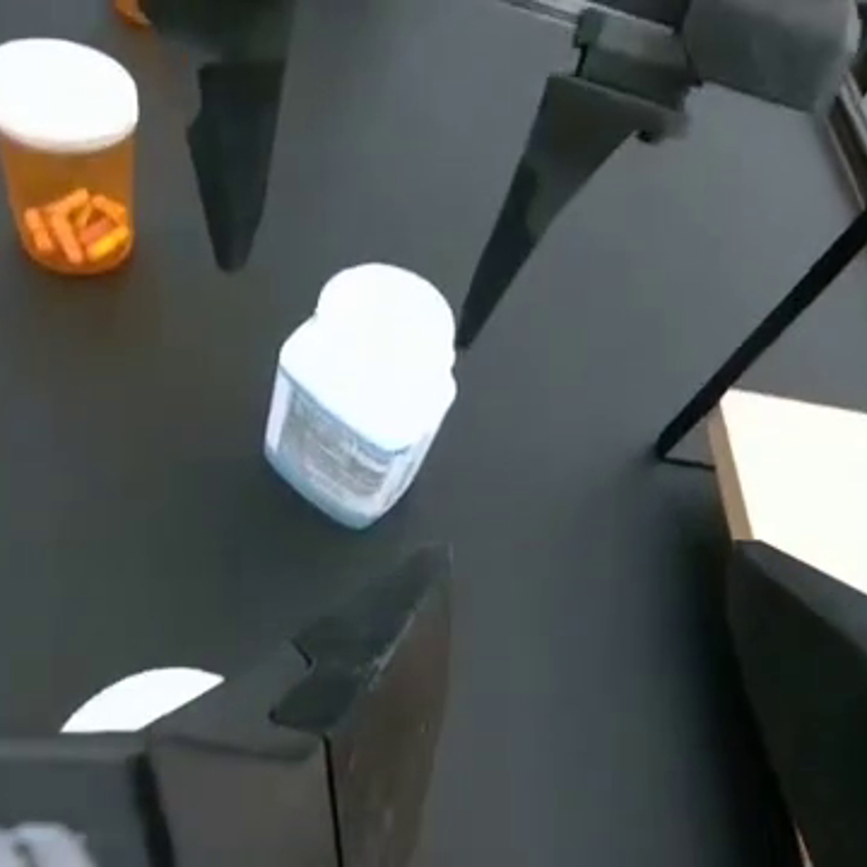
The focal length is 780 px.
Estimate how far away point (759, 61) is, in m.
0.148
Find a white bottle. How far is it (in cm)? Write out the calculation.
Location: (362, 393)
Opposite edges: (280, 348), (439, 428)
Span in pixels = sqrt((439 - 280)^2 + (428 - 348)^2) = 178 px
Physical span: about 5.3 cm
Distance = focal length * physical span / span in pixels = 780 * 5.3 / 178 = 23.2 cm
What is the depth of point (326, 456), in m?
0.244
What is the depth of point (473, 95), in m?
0.435
